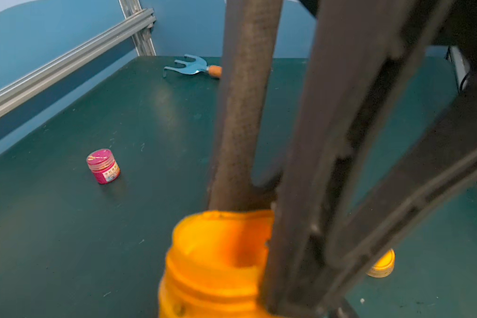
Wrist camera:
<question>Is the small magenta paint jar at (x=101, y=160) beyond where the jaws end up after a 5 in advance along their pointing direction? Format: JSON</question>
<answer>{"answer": true}</answer>
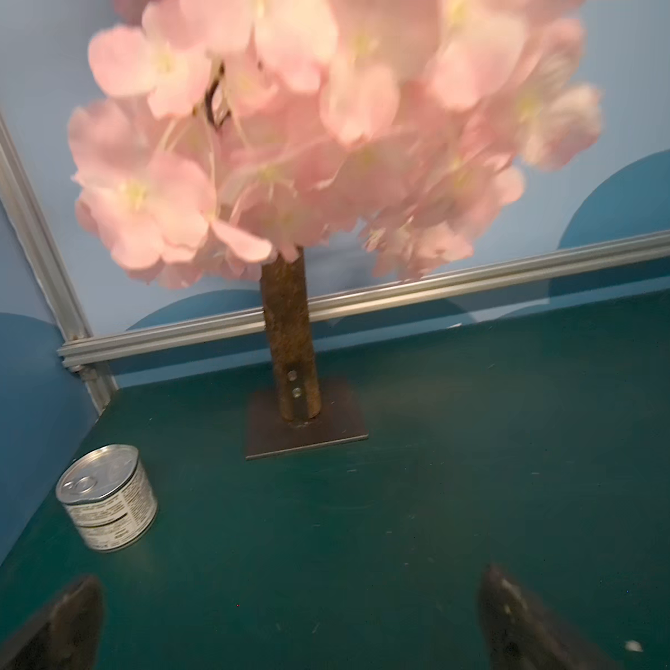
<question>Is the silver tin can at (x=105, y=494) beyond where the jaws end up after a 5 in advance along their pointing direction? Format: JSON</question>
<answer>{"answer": true}</answer>
